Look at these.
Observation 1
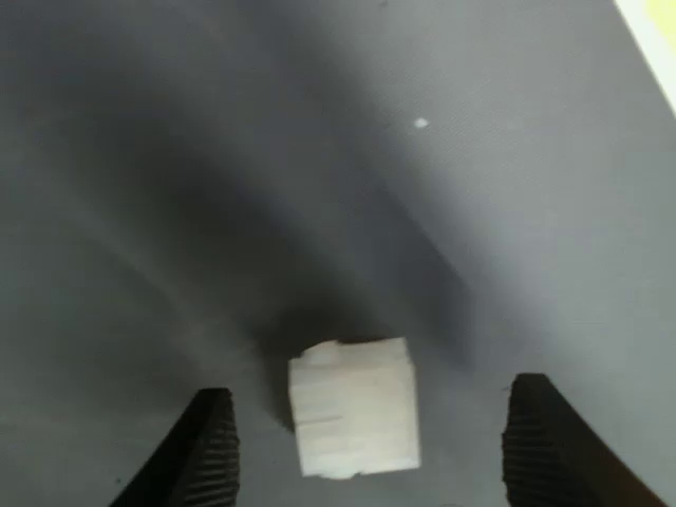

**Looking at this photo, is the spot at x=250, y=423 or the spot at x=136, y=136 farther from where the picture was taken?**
spot at x=250, y=423

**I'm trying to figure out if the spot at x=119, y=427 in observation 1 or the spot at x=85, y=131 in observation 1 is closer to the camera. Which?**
spot at x=85, y=131 in observation 1

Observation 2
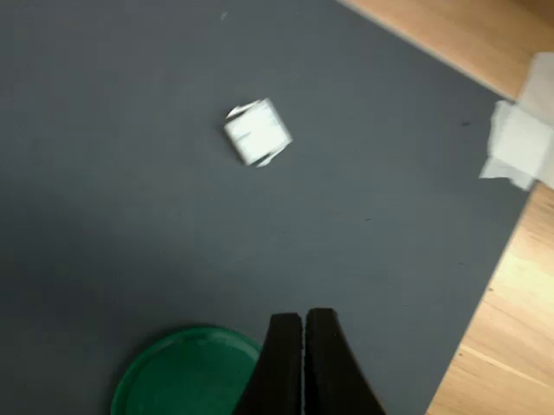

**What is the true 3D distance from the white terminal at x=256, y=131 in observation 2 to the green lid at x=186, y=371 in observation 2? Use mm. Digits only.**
123

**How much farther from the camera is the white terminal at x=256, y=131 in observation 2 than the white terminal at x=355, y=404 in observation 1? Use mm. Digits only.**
132

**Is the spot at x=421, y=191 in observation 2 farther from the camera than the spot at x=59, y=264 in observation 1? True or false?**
true

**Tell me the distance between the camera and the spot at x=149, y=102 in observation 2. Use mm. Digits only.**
252

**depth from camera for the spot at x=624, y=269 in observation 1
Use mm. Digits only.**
128

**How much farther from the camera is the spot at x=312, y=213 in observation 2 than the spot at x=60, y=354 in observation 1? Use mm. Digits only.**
151

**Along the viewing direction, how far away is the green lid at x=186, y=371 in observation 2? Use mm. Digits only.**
261

